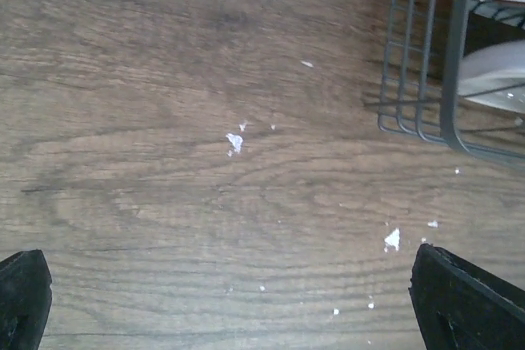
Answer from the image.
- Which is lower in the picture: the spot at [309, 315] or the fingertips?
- The spot at [309, 315]
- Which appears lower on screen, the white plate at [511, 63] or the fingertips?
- The fingertips
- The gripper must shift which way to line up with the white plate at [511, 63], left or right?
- Right
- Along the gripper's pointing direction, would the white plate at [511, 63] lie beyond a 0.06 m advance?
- Yes
